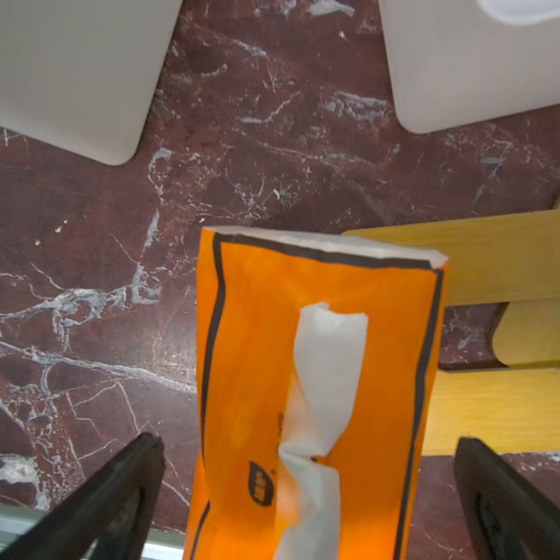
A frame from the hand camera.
Input: sideways + vertical offset from gripper axis to the orange tissue pack at pixel (252, 364)
[cm] No need to be exact. Number only. Positive means right and down.
Output: -2, -2
Input: Estimate how far from the lens the orange tissue pack at pixel (252, 364) is. [cm] No need to be exact. Number only.
Output: 10
